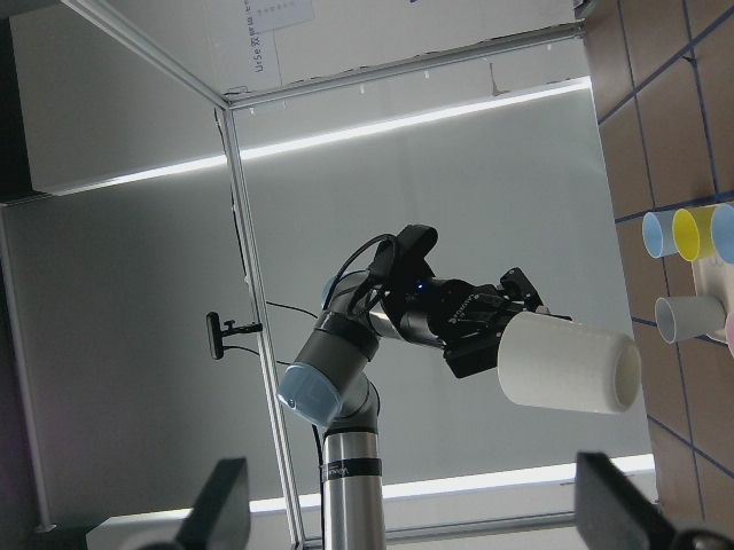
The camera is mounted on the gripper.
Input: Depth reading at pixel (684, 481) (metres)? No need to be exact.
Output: 1.1 metres.
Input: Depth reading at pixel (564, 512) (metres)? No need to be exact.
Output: 1.4 metres.
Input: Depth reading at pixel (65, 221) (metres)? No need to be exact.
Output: 2.8 metres.
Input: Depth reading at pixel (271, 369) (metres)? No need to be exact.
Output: 1.4 metres.
